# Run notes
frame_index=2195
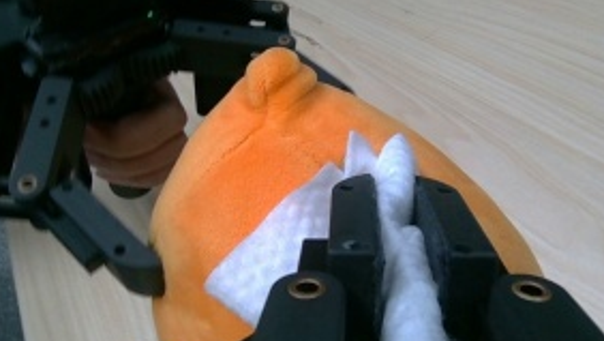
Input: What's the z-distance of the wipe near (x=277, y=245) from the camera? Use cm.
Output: 10.5 cm
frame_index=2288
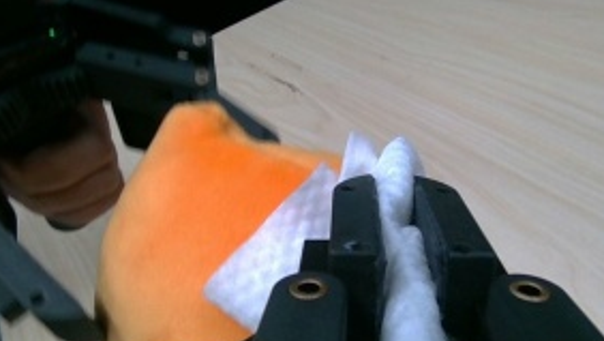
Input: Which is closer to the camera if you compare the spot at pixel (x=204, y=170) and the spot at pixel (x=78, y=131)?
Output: the spot at pixel (x=204, y=170)
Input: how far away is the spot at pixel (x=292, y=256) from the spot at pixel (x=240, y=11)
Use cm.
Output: 66.7 cm
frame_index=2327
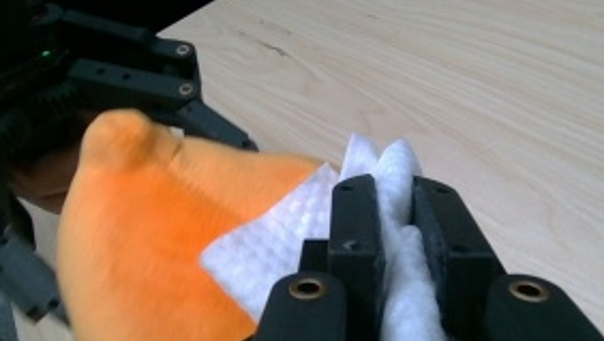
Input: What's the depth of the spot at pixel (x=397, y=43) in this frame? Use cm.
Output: 37.2 cm
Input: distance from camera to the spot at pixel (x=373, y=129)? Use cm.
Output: 30.5 cm
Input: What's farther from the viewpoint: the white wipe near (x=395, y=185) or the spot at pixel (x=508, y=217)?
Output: the spot at pixel (x=508, y=217)
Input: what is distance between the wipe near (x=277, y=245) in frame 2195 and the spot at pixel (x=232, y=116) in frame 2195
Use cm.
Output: 4.3 cm
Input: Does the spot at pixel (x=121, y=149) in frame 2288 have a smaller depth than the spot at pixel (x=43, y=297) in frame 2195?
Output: no
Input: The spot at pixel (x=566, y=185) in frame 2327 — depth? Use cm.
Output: 22.4 cm
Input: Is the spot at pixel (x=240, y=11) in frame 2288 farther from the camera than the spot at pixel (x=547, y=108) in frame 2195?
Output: yes
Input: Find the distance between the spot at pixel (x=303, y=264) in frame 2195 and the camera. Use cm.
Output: 8.5 cm
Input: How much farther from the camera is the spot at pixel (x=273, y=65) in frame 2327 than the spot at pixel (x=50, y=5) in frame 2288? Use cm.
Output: 22.8 cm
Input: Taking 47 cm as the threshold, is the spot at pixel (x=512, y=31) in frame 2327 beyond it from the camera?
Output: no
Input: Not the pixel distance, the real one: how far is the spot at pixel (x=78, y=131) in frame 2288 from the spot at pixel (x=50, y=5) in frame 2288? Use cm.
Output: 4.8 cm
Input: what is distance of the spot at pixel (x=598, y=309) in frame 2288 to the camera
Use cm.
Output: 19.6 cm
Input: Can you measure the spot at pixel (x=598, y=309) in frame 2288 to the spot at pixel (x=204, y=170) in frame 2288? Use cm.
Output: 18.3 cm
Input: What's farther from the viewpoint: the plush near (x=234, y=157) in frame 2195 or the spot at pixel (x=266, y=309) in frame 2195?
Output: the plush near (x=234, y=157) in frame 2195
